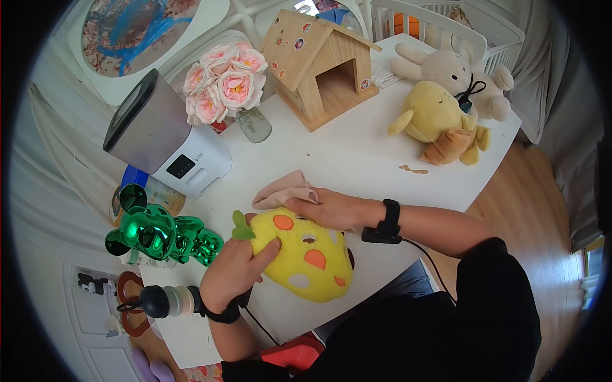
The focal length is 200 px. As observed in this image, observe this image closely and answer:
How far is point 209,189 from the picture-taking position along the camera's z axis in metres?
0.495

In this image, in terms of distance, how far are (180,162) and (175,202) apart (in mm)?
162

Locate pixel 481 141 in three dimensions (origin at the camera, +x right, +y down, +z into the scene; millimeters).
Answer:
(381, -101, 308)

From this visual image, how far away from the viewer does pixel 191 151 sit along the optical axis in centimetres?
37.8

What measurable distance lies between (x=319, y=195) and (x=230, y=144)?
36.2cm

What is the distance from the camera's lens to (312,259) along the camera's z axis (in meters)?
0.262

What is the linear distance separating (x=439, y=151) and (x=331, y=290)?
31.9 cm

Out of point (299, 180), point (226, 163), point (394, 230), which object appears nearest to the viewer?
point (394, 230)

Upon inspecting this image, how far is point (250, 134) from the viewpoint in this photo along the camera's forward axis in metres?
0.472

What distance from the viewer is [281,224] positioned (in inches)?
10.75

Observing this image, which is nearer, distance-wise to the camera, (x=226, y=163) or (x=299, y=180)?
(x=299, y=180)

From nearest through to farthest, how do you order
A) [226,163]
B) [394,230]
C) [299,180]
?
[394,230], [299,180], [226,163]

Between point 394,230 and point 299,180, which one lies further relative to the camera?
point 299,180

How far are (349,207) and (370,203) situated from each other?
3.4cm

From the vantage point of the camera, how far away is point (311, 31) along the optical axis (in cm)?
28.6

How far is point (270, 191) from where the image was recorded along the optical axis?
1.076 ft

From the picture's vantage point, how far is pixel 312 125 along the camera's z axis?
0.476 m

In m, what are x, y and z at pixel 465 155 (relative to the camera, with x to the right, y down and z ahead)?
(0.363, -0.075, 0.354)

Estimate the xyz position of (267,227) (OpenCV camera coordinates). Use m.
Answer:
(-0.060, 0.056, 0.261)

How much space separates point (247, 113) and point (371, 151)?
0.979 ft

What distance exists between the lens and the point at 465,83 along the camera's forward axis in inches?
12.85

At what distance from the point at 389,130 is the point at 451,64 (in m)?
0.278

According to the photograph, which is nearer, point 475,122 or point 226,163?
point 475,122
